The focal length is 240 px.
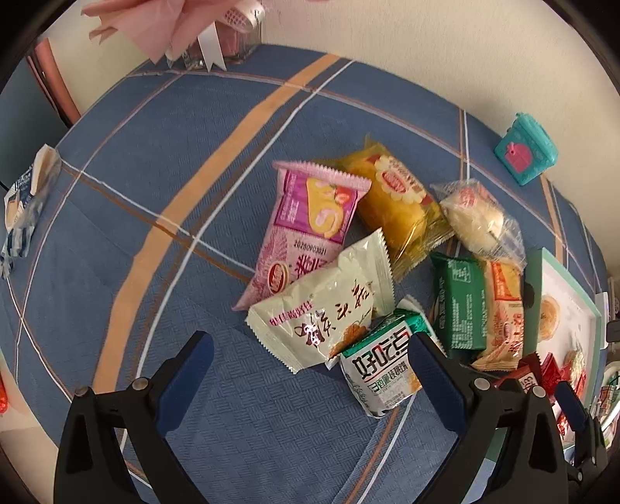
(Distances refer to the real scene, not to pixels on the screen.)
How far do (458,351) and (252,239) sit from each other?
17.6cm

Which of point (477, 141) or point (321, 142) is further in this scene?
point (477, 141)

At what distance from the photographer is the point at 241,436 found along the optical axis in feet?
0.424

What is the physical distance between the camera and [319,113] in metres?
0.220

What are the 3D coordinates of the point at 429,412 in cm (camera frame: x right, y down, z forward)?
(9.4, 11.5, 14.2)

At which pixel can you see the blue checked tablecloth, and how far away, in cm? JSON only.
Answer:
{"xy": [154, 163], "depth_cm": 19.0}

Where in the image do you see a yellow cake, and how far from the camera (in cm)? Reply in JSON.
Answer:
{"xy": [399, 202], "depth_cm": 14.3}

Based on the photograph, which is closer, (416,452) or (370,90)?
(416,452)

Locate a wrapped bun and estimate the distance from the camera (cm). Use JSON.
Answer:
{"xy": [476, 216], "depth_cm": 13.7}

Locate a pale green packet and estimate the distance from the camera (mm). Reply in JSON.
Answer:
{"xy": [329, 310], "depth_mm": 123}

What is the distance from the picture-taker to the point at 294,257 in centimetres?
13.2

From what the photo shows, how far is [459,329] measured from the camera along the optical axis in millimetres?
137

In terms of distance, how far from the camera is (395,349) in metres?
0.131

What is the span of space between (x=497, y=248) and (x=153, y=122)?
1.260 ft

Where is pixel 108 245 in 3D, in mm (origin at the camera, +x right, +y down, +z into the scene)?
(-184, -18, 161)

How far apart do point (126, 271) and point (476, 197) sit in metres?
0.284

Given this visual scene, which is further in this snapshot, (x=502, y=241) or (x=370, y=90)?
(x=370, y=90)

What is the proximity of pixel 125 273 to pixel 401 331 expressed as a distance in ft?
0.699

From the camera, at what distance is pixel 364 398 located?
5.14 inches

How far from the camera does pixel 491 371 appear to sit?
0.482ft

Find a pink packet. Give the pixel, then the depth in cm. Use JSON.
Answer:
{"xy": [305, 229], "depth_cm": 13.1}

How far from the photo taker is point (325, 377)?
0.148 metres

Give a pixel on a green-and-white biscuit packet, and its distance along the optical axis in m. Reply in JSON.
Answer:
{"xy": [382, 372], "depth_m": 0.127}
